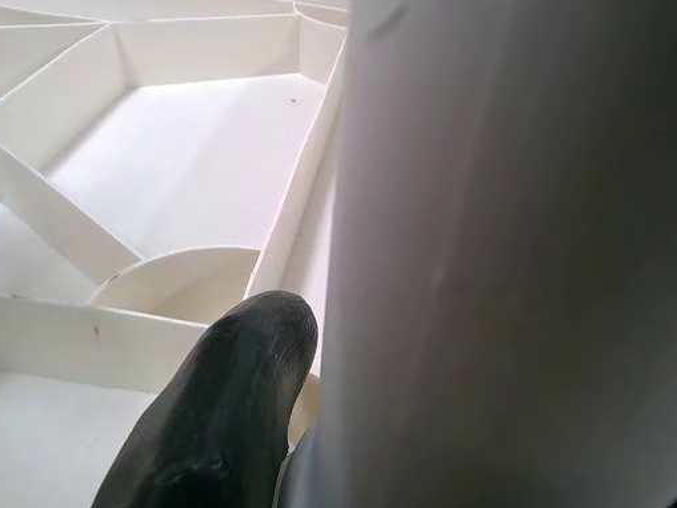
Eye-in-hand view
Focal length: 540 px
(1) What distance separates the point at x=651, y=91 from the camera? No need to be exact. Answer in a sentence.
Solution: The point at x=651, y=91 is at a depth of 47 mm.
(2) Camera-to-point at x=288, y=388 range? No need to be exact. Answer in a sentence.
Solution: Seen from the camera, the point at x=288, y=388 lies at a depth of 77 mm.
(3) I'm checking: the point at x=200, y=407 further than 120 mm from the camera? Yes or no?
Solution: no
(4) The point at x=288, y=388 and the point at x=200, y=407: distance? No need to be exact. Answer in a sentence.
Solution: Measured in 3D, the distance from the point at x=288, y=388 to the point at x=200, y=407 is 16 mm.
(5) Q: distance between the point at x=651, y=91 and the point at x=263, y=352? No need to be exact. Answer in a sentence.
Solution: In the real scene, the point at x=651, y=91 and the point at x=263, y=352 are separated by 55 mm, point to point.
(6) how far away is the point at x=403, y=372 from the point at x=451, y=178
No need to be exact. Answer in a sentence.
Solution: The estimated distance from the point at x=403, y=372 to the point at x=451, y=178 is 24 mm.
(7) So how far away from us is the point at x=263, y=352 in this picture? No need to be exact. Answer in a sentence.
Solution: The point at x=263, y=352 lies at roughly 74 mm from the camera.
